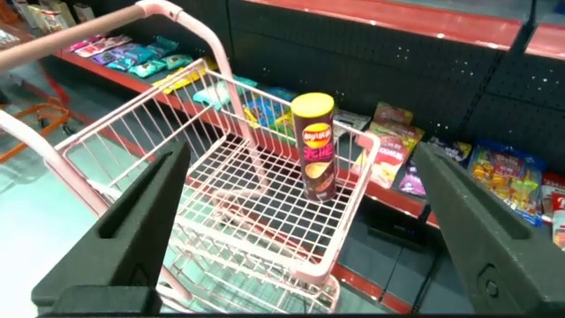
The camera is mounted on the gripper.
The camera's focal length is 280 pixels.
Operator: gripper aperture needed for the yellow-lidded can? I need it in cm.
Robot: 6.2 cm
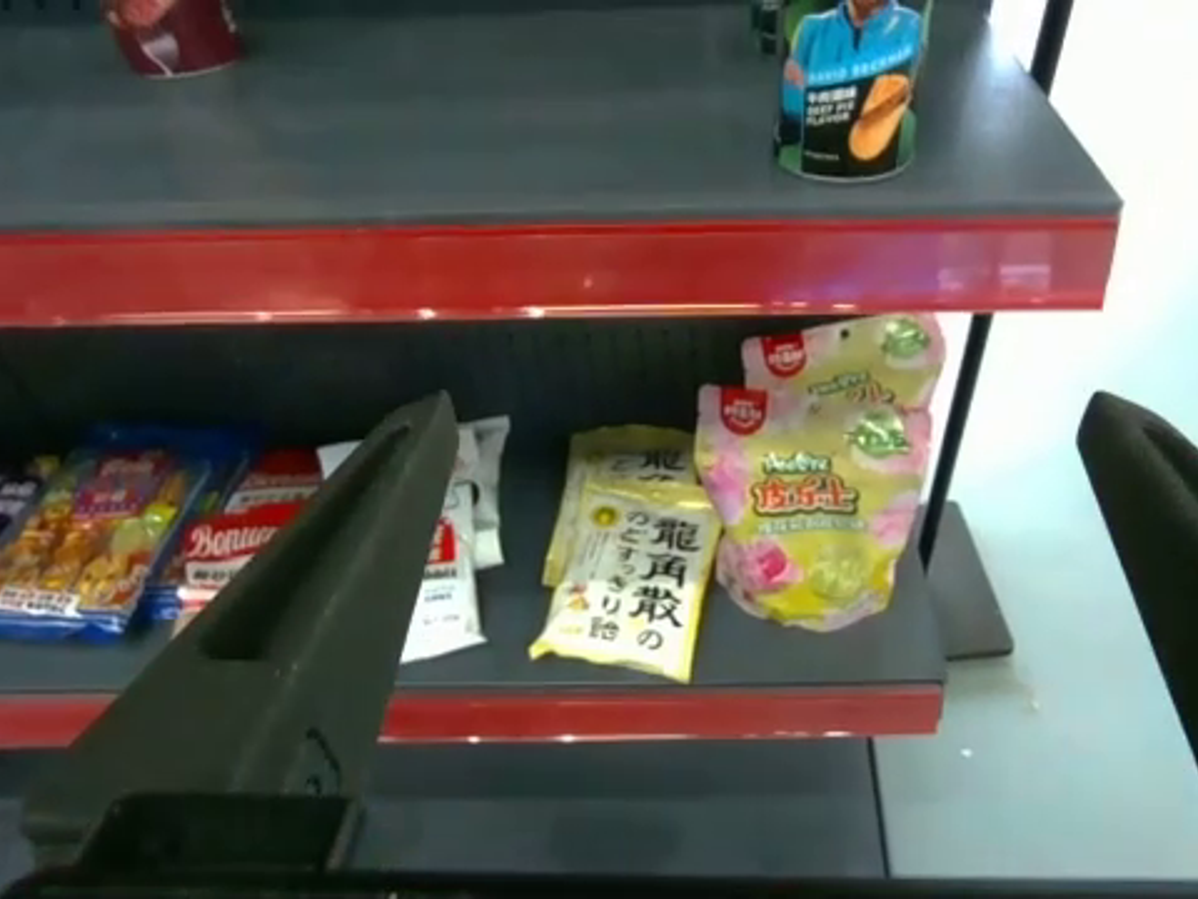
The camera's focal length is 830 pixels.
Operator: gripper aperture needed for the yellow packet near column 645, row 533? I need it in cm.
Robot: 11.9 cm
